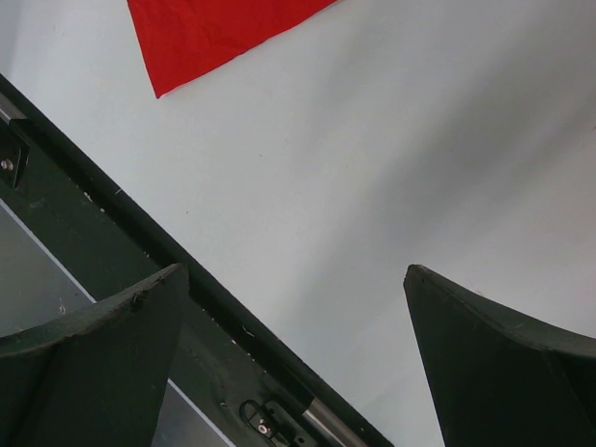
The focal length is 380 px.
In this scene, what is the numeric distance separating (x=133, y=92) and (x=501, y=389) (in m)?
0.385

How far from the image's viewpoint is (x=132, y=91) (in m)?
0.363

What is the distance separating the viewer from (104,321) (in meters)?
0.089

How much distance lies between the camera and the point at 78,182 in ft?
1.432

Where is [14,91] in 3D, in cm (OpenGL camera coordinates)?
(-34.2, 15.9, -45.3)

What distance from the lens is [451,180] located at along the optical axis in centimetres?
25.8

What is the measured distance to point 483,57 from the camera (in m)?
0.231

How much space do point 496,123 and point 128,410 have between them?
0.810 feet

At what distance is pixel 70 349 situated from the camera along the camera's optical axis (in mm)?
74

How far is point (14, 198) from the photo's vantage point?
494 mm

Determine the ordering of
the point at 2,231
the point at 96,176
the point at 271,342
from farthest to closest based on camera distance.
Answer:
the point at 2,231
the point at 96,176
the point at 271,342

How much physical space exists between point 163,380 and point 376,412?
26.7 cm

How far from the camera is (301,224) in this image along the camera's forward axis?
318mm

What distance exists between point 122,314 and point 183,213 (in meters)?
0.290

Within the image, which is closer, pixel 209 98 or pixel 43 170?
pixel 209 98

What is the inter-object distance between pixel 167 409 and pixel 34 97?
40.6 centimetres

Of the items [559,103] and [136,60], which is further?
[136,60]

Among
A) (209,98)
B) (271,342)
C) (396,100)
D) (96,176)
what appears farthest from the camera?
(96,176)

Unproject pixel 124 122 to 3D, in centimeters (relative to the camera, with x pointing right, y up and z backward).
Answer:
(-17.5, 10.2, -37.9)

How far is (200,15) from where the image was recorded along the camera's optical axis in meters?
0.307

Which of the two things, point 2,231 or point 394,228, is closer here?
point 394,228

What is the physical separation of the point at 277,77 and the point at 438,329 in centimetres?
23.8

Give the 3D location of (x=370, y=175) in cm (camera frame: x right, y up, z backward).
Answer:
(5.4, 3.6, -28.2)
